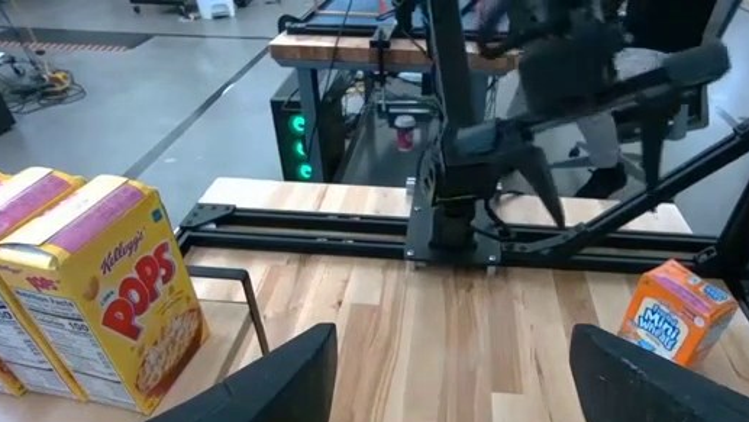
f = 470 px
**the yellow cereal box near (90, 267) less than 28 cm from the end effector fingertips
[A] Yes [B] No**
A

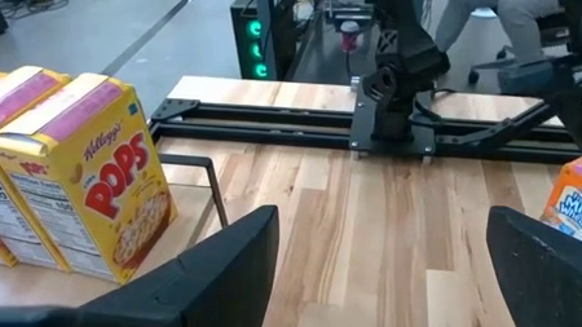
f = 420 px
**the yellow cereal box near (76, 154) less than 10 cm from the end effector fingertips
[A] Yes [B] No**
B

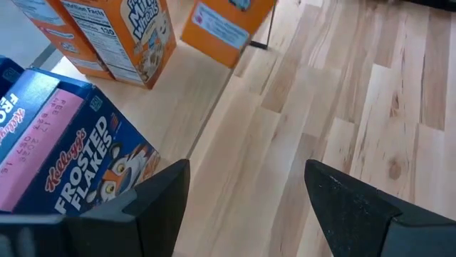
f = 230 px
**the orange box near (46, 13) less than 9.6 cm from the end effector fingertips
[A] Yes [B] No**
B

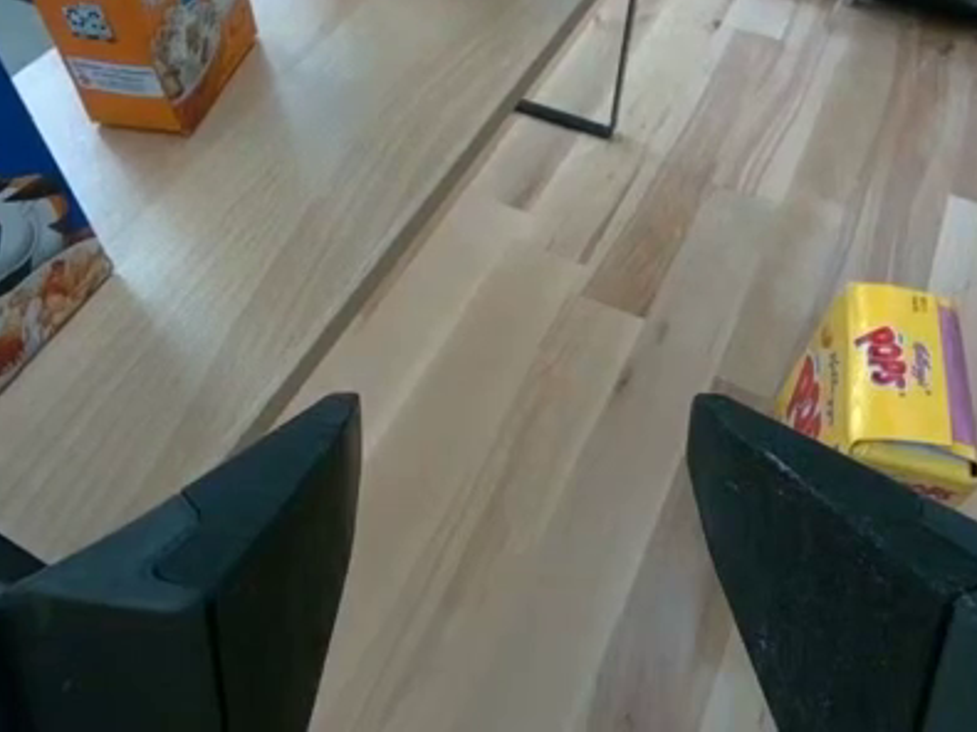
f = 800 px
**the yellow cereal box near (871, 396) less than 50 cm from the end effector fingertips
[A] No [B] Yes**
B

